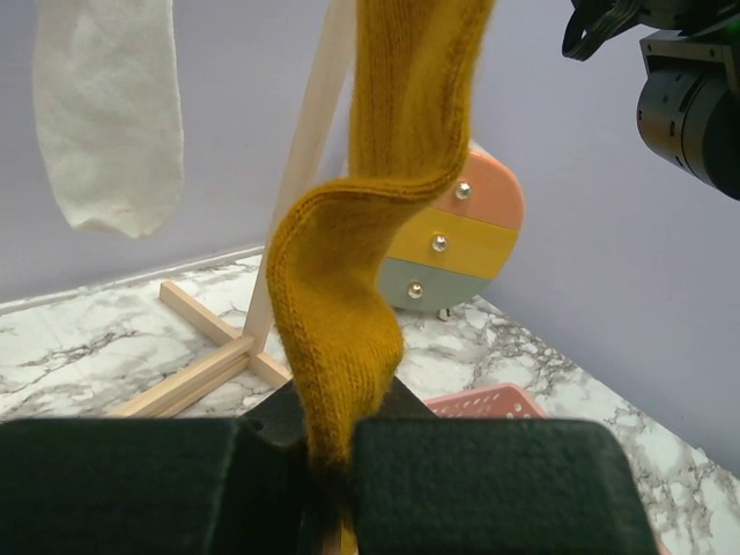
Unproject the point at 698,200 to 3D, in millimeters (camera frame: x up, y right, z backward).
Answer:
(114, 448, -617)

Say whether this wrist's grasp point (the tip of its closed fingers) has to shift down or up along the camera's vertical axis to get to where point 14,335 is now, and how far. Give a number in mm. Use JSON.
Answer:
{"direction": "down", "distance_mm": 31}

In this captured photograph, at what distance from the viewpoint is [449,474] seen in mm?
31

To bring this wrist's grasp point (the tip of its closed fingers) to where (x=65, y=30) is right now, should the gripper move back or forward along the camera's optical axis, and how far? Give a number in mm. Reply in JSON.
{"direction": "forward", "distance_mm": 69}

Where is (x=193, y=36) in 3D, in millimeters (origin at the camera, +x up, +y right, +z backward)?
(238, -174, -432)

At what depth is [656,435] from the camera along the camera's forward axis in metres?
0.646

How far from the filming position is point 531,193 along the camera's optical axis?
2.443 feet

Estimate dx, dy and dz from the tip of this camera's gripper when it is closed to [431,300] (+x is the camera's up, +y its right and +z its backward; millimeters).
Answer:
(-5, 89, -497)

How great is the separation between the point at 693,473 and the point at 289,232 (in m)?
0.737

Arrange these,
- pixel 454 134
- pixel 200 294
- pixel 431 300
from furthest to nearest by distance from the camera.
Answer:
pixel 431 300
pixel 200 294
pixel 454 134

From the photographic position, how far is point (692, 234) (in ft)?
2.067

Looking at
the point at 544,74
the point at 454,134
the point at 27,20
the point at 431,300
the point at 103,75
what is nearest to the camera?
the point at 454,134

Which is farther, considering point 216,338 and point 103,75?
point 216,338

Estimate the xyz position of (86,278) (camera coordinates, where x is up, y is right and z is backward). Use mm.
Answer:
(6, -322, -502)

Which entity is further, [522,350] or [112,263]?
[522,350]

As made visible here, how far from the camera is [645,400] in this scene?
0.715 metres

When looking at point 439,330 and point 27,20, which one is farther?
point 439,330

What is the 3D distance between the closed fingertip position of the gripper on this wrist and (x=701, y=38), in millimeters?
162

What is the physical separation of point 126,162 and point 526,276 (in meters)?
0.669

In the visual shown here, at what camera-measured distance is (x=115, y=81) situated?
228 millimetres

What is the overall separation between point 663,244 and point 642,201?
0.069 meters

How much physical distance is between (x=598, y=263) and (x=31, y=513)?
0.778 m

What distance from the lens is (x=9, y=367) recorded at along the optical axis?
393 millimetres

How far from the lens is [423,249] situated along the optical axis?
59.2 cm

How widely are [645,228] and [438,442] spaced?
2.455 ft

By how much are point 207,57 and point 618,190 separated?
0.581m

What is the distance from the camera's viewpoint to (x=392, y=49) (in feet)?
0.271
